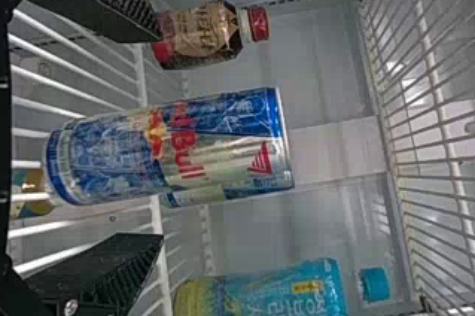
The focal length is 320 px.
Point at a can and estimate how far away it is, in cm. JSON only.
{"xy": [194, 149], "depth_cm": 17.3}
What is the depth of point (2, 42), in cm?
7.9
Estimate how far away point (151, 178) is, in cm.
17.5
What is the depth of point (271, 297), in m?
0.292
